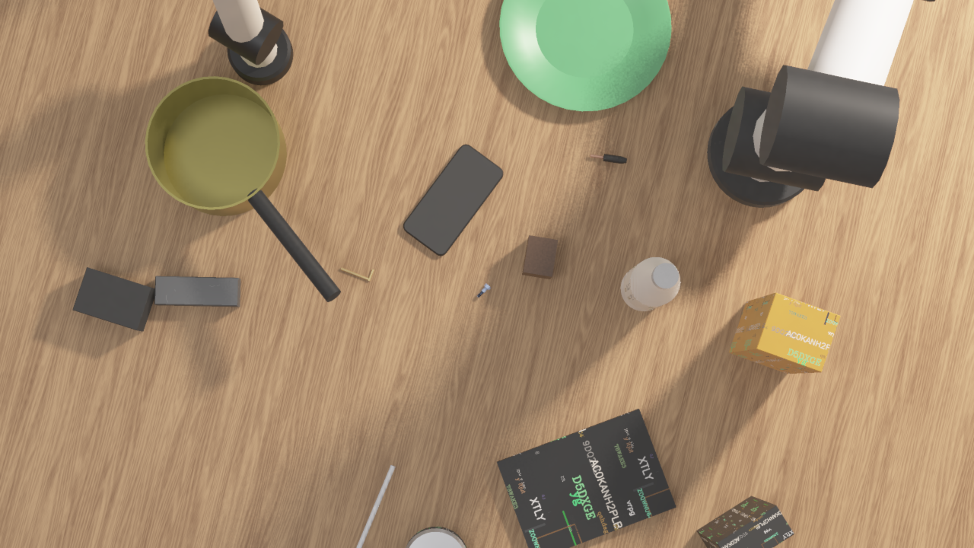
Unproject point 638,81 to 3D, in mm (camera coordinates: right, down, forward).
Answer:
(200, -254, 2021)

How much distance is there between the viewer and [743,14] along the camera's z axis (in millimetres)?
2048

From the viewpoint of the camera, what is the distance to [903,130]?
2.039 m

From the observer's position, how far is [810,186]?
1.894 metres

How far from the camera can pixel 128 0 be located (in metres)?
2.039

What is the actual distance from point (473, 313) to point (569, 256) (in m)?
0.147

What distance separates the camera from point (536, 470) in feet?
6.514

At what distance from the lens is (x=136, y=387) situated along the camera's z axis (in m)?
2.001

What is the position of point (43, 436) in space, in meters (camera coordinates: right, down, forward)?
(-0.578, 0.212, 1.995)

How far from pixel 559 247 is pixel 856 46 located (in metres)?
0.527

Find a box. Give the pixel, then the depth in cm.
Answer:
[747, 527], 183.4 cm

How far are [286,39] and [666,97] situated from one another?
1.665 feet

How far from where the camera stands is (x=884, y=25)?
167.4 centimetres

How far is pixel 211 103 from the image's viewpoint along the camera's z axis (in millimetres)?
2026

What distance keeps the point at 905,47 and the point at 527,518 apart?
80.3 cm
